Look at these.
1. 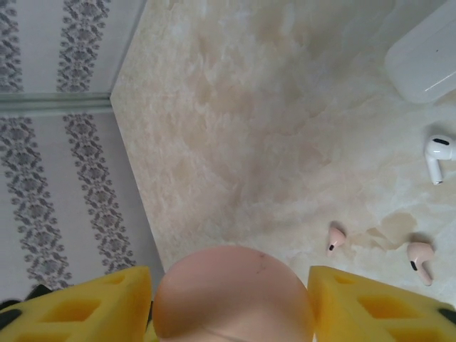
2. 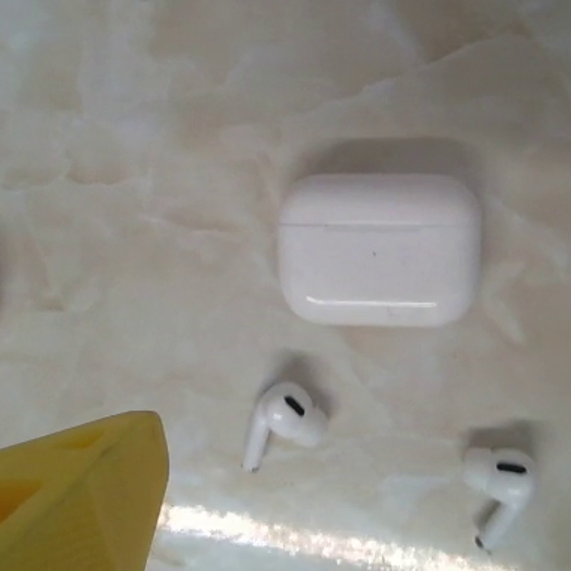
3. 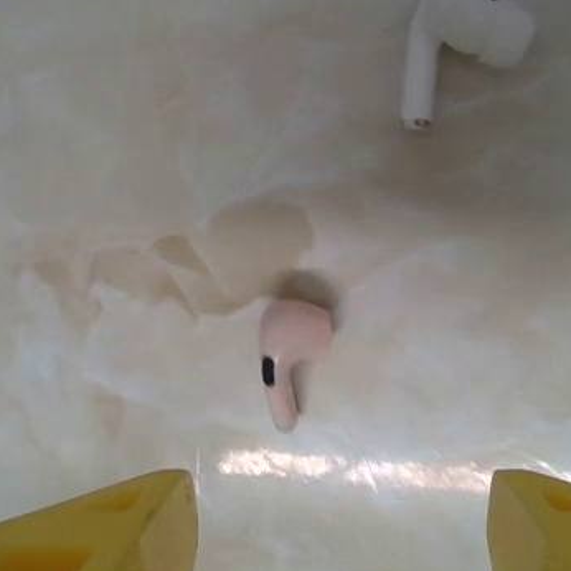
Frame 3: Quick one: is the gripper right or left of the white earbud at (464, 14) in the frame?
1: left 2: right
1
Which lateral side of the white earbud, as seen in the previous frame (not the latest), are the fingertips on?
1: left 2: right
1
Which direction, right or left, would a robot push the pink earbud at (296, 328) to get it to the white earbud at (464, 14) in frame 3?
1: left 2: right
2
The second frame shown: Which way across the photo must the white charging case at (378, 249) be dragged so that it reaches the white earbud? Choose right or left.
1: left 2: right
2
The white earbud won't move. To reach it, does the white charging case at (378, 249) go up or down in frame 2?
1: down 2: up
1
